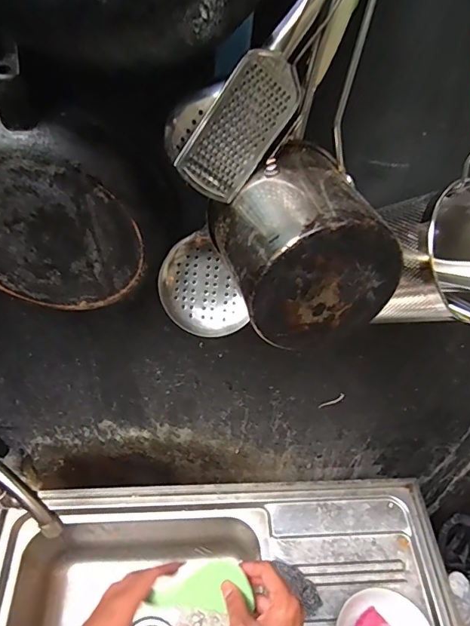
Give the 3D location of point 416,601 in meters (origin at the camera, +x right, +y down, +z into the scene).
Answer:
(0.303, 0.482, 0.721)

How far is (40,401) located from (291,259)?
0.553m

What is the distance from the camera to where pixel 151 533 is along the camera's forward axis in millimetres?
912

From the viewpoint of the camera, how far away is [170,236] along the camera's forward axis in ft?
1.542

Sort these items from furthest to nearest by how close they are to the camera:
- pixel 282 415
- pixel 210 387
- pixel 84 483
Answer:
1. pixel 84 483
2. pixel 282 415
3. pixel 210 387

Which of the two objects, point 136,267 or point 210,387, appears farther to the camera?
point 210,387

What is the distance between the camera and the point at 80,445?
2.664 feet

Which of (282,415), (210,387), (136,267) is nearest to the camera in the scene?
(136,267)

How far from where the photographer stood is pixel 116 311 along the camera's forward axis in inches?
22.40

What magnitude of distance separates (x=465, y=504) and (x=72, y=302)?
3.473 ft

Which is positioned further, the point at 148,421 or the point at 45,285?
the point at 148,421

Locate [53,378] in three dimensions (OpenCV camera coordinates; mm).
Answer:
(-269, 100, 670)

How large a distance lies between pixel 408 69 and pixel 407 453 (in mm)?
711

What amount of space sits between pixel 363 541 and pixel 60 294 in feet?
2.202

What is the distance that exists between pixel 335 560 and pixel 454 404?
13.40 inches

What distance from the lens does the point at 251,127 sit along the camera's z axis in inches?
13.41

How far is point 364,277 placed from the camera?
334 millimetres

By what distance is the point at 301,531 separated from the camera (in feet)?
2.623

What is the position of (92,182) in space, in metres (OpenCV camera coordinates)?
(-0.120, -0.107, 0.395)

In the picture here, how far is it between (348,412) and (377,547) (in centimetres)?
26.1

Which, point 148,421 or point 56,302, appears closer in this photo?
point 56,302

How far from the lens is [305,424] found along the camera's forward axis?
0.792 metres

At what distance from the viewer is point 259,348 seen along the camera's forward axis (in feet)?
2.077
